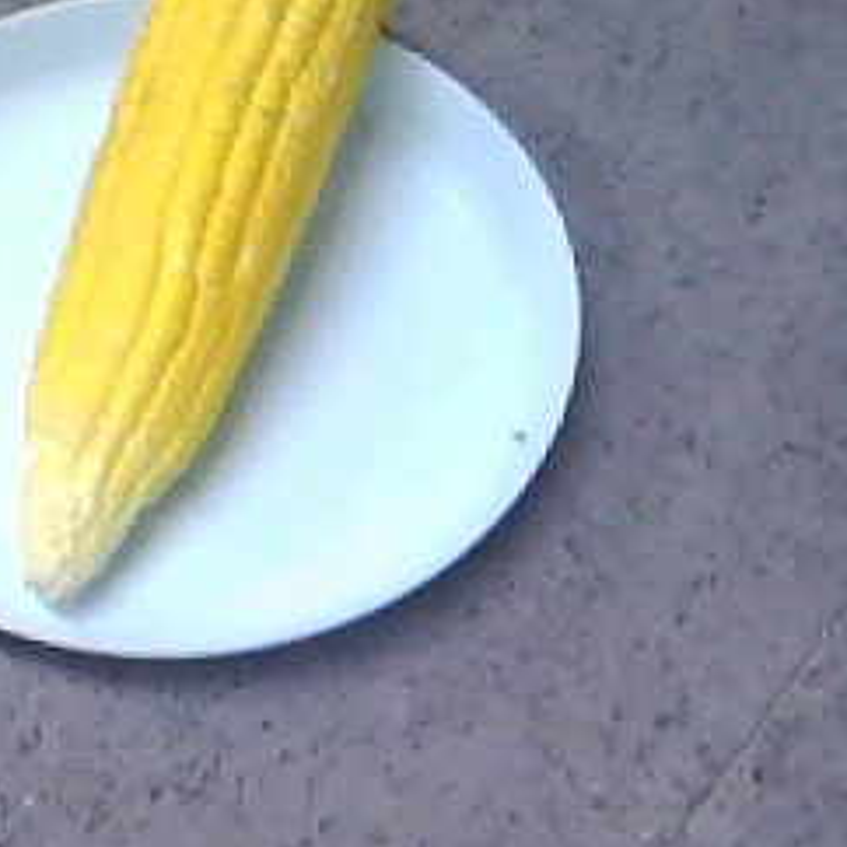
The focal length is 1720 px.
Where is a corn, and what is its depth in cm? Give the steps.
Position in the image: (243, 78)
Edge pixels: (90, 190), (288, 259)
Size in pixels = √((288 - 90)² + (259 - 190)²) = 210 px
Real size ≈ 4.5 cm
Distance = focal length × real size / size in pixels = 1720 × 4.5 / 210 = 36.9 cm
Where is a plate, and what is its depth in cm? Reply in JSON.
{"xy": [397, 404], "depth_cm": 39.6}
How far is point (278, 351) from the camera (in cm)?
40.2
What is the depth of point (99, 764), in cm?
35.9
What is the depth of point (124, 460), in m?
0.358
